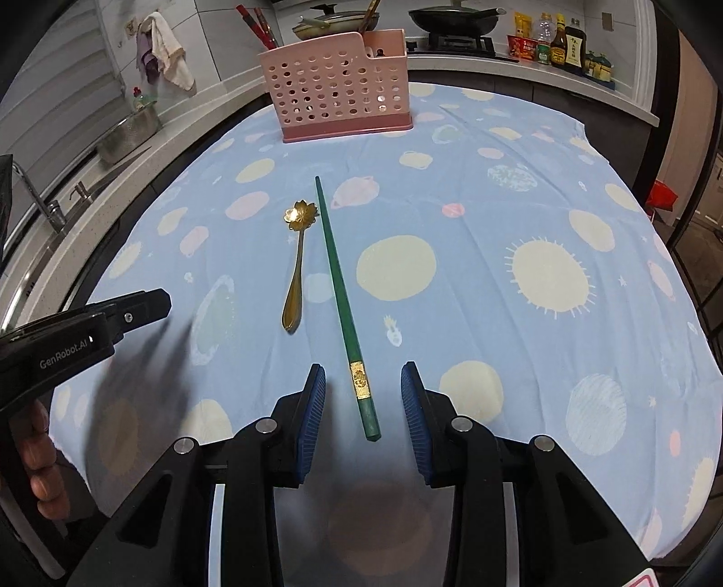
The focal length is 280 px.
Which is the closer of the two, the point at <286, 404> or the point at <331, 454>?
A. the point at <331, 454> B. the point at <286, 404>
B.
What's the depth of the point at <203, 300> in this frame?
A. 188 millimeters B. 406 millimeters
A.
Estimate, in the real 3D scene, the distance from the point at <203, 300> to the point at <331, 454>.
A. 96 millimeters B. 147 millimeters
B.
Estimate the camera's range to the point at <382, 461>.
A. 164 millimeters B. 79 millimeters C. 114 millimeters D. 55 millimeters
C.
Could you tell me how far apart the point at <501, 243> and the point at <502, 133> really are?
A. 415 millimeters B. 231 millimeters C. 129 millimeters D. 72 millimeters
B.
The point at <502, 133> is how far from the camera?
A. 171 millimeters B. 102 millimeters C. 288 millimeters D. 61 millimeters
C.
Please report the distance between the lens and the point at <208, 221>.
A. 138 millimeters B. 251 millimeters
B.
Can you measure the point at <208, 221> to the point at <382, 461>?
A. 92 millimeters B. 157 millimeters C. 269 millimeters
C.
